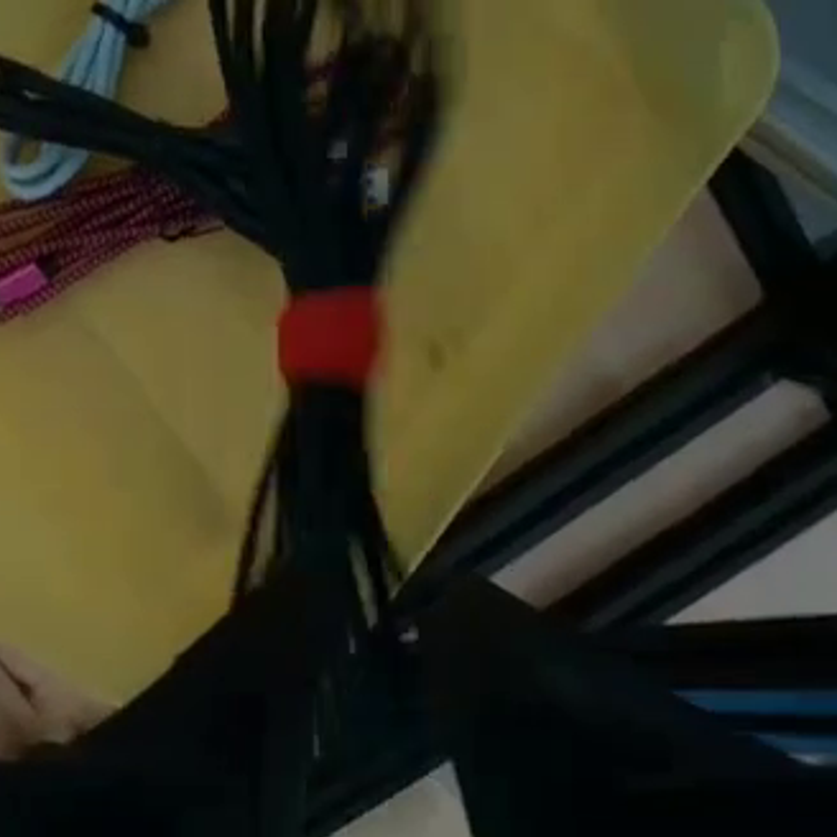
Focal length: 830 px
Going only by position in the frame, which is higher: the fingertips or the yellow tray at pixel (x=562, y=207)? The yellow tray at pixel (x=562, y=207) is higher in the frame.
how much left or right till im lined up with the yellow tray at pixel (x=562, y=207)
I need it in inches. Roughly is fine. 3 inches to the right, roughly.
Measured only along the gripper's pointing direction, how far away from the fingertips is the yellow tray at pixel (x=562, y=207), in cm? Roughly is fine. 20 centimeters or so.
